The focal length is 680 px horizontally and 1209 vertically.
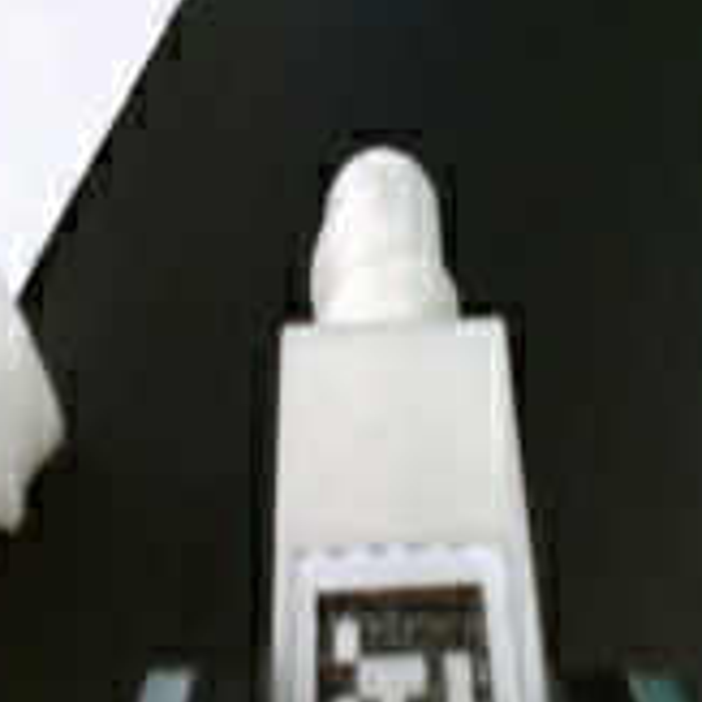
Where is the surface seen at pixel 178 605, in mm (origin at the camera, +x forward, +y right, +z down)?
(109, -27, 23)

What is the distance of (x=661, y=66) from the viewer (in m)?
0.160

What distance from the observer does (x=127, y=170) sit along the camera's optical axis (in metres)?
0.143

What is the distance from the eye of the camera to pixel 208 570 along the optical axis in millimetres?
111

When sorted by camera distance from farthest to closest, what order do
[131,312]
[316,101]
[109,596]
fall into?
[316,101]
[131,312]
[109,596]

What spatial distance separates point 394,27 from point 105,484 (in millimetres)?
90

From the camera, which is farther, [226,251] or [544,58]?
[544,58]

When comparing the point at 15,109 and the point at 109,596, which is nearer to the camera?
the point at 109,596

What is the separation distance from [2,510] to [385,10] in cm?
10.7

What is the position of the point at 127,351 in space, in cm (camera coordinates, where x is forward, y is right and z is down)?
(12.6, -4.1, 0.0)

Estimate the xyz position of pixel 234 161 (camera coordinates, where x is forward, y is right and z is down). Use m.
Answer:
(0.145, -0.025, -0.023)

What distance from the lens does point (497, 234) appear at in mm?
139

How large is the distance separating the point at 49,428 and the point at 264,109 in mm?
67

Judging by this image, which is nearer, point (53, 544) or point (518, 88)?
point (53, 544)

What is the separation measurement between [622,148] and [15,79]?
133 mm

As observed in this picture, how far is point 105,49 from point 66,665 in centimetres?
8.3

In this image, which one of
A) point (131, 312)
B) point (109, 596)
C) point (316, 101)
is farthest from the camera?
point (316, 101)

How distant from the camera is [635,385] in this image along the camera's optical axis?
4.98 inches

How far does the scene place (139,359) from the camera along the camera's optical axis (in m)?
0.126

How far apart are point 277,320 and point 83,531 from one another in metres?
0.040

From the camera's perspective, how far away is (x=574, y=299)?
0.439ft

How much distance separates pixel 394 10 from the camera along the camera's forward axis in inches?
6.50

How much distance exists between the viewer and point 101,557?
0.366 feet
